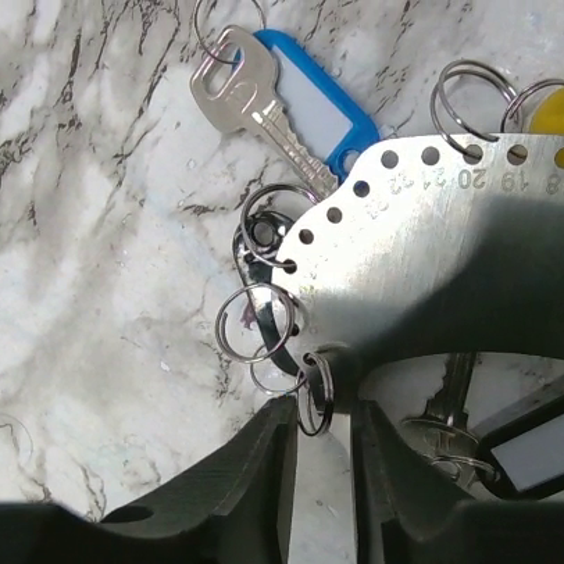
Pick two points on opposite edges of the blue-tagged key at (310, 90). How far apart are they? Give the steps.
Physical span ≈ 1.5 cm
Endpoints: (288, 113), (328, 74)
Span in the image = sqrt((328 - 288)^2 + (113 - 74)^2) = 56 px
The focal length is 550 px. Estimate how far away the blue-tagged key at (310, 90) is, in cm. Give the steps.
Distance = focal length * physical span / span in the image = 550 * 1.5 / 56 = 14.7 cm
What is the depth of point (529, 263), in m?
0.124
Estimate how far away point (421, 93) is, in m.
0.134
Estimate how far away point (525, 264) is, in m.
0.125
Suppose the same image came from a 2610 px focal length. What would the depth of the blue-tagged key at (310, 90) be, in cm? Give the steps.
Distance = focal length * physical span / span in the image = 2610 * 1.5 / 56 = 69.9 cm
